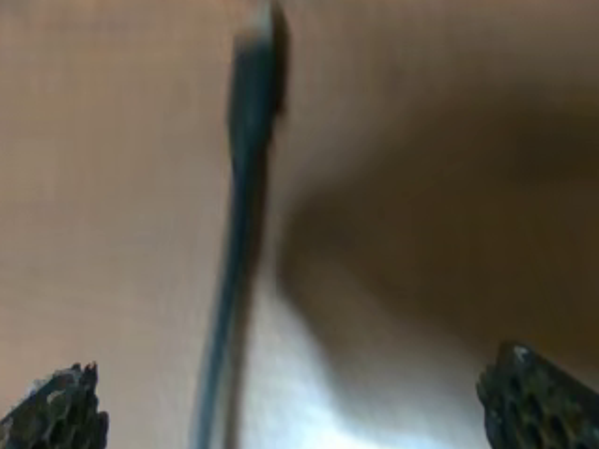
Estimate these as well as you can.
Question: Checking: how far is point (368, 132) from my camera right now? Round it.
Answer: approx. 14cm

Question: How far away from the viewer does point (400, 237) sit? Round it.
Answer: approx. 13cm

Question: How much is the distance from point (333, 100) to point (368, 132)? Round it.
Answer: approx. 1cm

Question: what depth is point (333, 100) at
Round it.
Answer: approx. 14cm

